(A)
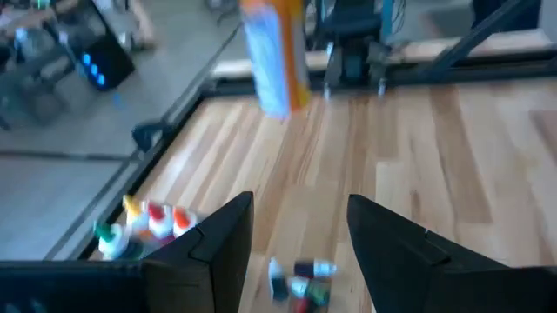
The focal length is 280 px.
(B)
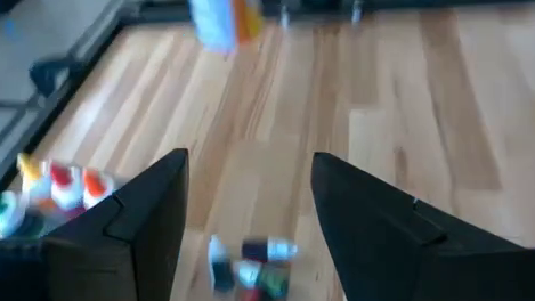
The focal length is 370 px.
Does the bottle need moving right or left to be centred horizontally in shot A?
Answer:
Right
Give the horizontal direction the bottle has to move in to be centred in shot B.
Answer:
Right
